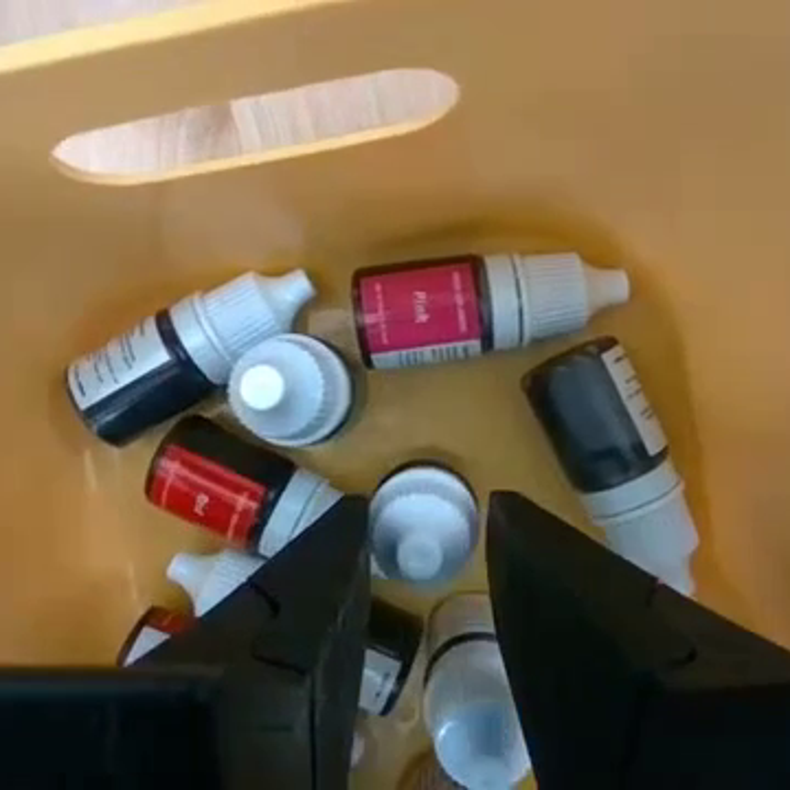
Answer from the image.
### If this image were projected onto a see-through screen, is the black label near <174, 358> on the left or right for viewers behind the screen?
Right.

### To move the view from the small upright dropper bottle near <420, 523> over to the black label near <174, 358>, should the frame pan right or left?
Left.

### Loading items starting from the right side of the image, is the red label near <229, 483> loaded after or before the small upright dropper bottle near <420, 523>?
After.

